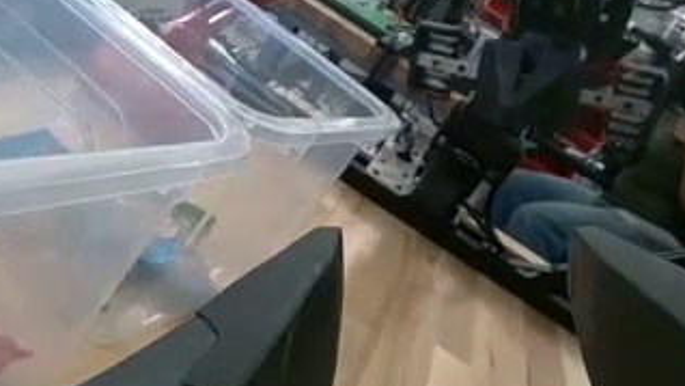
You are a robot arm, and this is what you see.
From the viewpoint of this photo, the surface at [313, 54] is 448 mm away.
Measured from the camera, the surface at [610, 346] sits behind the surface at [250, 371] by 26 mm.
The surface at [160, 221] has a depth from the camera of 269 mm.
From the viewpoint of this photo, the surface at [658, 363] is 77 mm away.
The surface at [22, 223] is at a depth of 201 mm.
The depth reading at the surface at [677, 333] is 72 mm.
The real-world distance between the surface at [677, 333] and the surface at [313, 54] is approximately 393 mm.
